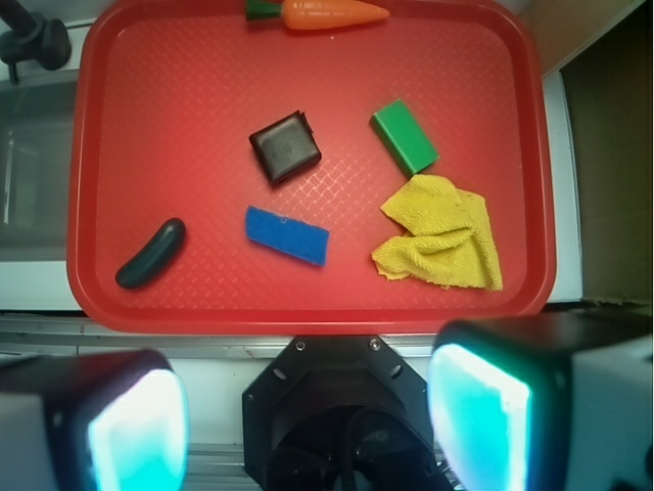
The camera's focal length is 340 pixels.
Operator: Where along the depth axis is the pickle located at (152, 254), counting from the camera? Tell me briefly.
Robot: Somewhere near 25.7 cm.
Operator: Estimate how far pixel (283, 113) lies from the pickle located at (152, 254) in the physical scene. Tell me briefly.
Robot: ~16.2 cm
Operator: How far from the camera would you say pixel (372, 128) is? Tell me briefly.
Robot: It's roughly 29.2 cm from the lens.
